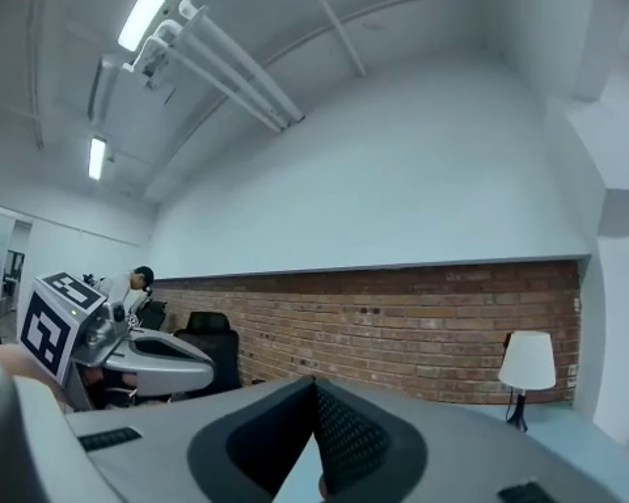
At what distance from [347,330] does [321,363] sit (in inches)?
10.41

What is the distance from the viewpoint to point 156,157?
2.614 meters

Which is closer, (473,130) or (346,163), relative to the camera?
(473,130)

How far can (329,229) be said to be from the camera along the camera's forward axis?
3.691ft

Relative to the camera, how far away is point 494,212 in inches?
26.86

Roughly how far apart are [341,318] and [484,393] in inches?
32.31

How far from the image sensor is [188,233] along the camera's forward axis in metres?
2.299

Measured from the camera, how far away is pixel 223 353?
1.331 m

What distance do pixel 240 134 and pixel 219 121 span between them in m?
0.300

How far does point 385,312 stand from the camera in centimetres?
95.6

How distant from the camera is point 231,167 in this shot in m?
2.078

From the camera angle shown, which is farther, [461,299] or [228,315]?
[228,315]

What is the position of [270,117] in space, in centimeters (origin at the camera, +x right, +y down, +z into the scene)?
(-39.0, -121.5, 160.3)

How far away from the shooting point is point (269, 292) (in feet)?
4.690

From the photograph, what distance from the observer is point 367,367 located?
91.6 cm

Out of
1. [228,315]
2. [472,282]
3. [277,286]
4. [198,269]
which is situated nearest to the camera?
[472,282]

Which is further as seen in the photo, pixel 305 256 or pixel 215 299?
pixel 215 299

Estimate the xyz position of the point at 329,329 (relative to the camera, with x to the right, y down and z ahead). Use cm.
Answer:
(8.8, 45.5, 109.4)

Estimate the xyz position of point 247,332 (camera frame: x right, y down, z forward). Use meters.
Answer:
(-0.544, 0.638, 1.453)

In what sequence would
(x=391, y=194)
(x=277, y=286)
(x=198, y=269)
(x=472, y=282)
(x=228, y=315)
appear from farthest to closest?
(x=198, y=269) → (x=228, y=315) → (x=277, y=286) → (x=391, y=194) → (x=472, y=282)

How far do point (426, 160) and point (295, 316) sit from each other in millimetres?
1197

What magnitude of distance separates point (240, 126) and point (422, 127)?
2032 mm

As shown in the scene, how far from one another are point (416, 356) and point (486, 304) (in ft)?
1.363
